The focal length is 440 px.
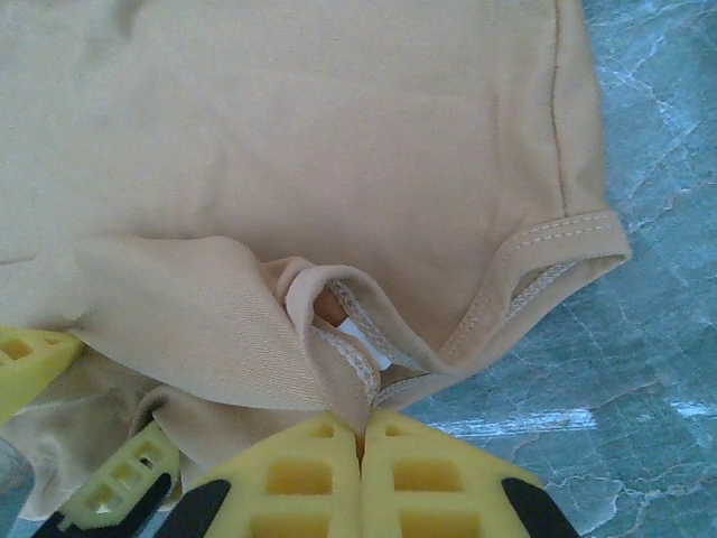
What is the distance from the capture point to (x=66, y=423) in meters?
0.183

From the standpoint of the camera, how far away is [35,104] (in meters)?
0.212

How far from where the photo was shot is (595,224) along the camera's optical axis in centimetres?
13.0

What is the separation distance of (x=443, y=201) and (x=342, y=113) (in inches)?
1.96

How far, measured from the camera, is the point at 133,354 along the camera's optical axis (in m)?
0.166

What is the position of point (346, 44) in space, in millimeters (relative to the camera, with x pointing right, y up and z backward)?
(-6, 80, -157)

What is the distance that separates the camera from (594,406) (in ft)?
0.506

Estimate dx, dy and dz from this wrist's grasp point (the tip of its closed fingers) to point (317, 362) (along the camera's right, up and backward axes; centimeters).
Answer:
(-1.1, 1.2, -0.9)

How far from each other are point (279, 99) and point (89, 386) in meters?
0.147

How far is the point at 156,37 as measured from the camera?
0.599 feet

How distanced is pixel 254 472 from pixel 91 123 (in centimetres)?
20.1

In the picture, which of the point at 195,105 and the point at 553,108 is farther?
the point at 195,105

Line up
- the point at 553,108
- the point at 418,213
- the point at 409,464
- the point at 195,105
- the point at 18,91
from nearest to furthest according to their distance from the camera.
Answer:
the point at 409,464 → the point at 553,108 → the point at 418,213 → the point at 195,105 → the point at 18,91

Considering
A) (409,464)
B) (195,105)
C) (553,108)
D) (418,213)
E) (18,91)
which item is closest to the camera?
(409,464)

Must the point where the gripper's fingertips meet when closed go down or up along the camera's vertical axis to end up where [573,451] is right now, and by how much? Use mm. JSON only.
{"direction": "down", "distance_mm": 33}

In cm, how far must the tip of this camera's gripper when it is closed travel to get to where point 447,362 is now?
6.7

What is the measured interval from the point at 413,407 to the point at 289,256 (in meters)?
0.080

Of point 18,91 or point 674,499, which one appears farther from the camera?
point 18,91

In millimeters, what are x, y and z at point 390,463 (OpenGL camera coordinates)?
(4, -31, -68)

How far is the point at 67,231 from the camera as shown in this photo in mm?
221

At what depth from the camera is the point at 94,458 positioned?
0.181m

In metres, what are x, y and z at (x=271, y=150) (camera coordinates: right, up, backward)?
(-0.037, 0.046, -0.175)

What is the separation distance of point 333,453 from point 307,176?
0.122 meters

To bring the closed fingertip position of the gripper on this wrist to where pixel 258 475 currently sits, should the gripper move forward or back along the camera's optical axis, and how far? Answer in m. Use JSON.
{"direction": "back", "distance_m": 0.028}

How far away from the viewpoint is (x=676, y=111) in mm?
130

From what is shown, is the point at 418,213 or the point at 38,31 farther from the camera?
the point at 38,31

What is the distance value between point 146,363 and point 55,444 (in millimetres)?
65
